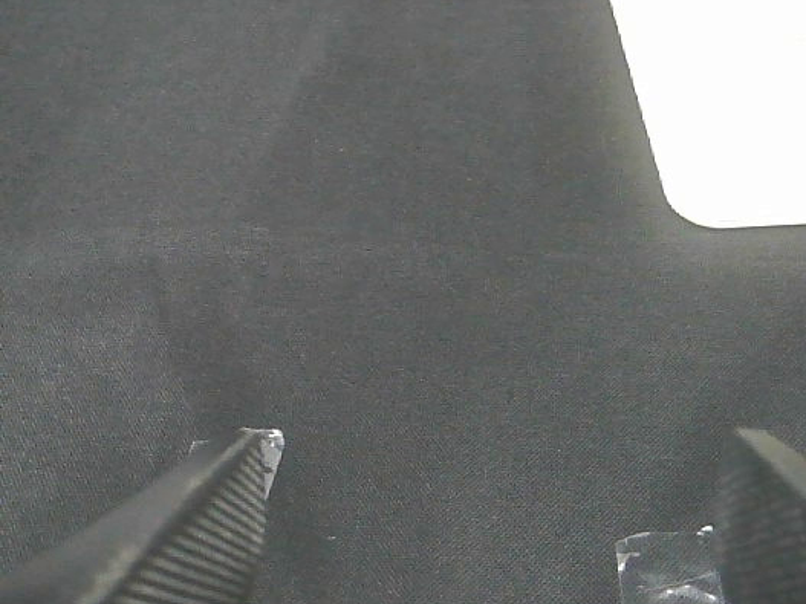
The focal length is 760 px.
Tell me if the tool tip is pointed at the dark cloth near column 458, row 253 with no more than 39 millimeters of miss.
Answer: Nope
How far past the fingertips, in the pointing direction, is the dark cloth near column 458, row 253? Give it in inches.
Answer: 13.7 inches
